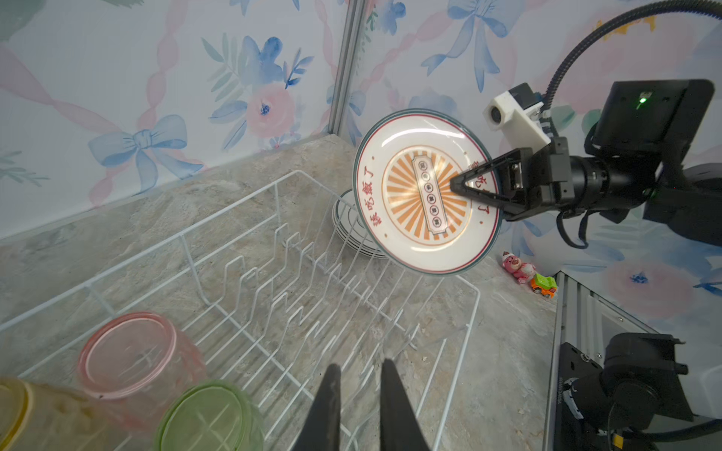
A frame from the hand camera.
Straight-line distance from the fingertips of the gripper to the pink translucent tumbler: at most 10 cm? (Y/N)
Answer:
N
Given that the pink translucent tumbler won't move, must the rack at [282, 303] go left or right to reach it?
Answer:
left
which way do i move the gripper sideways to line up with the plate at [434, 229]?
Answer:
right
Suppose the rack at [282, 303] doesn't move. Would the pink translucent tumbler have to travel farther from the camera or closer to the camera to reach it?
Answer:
farther
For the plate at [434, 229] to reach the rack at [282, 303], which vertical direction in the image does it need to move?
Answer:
down
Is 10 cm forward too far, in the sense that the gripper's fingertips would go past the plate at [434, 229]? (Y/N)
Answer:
N
